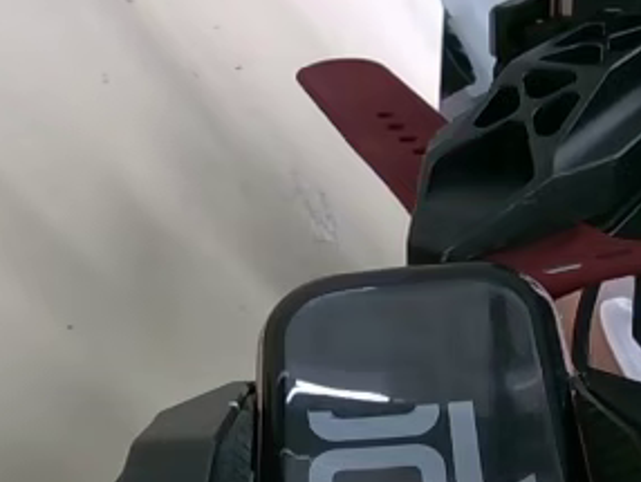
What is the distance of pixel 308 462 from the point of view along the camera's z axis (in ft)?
0.295

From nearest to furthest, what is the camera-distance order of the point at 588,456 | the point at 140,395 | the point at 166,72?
the point at 588,456 < the point at 140,395 < the point at 166,72

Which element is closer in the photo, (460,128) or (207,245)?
(460,128)

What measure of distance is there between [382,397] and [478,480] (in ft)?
0.046

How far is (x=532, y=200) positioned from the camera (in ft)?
0.382

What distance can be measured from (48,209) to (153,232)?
0.032m

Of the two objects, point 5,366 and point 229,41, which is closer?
point 5,366

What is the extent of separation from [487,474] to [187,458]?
3.0 cm

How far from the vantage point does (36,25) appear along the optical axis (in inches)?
8.78

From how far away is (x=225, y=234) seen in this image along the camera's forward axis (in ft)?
0.803

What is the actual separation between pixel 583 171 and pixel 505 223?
1.3 centimetres

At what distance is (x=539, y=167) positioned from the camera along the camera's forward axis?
0.119 meters

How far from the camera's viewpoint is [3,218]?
18.0 centimetres

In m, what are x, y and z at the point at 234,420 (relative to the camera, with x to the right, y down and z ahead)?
(-0.009, 0.018, 0.089)

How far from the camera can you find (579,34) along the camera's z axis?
15.2 centimetres

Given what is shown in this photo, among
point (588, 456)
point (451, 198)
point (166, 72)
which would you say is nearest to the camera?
point (588, 456)

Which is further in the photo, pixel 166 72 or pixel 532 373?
pixel 166 72

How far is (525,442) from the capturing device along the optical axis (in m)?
0.089

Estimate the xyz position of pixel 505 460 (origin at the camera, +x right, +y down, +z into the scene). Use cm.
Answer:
(1.9, 2.2, 8.8)

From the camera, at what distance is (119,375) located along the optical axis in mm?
183

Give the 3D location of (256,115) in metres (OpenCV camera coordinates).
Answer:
(-0.021, -0.041, 0.298)

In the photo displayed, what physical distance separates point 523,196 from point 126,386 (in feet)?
0.332
